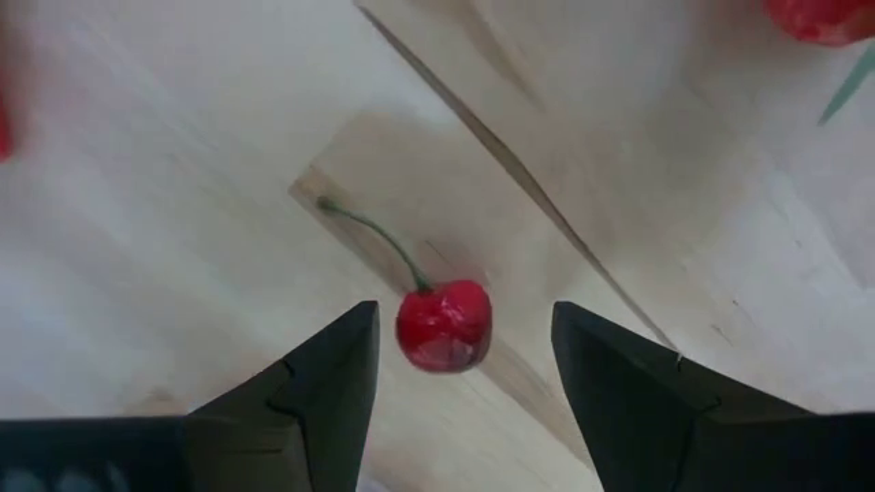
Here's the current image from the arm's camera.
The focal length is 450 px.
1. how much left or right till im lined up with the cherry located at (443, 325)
That's 0.9 centimeters left.
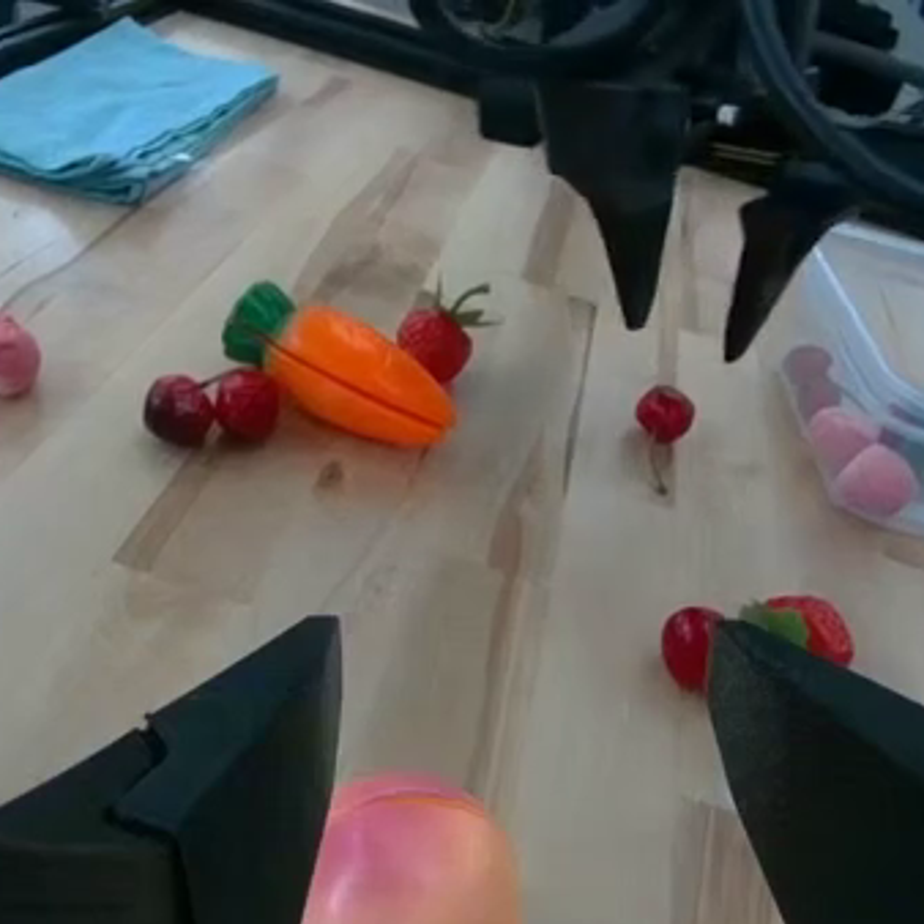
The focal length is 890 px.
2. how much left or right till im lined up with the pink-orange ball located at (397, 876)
That's 2.1 centimeters left.
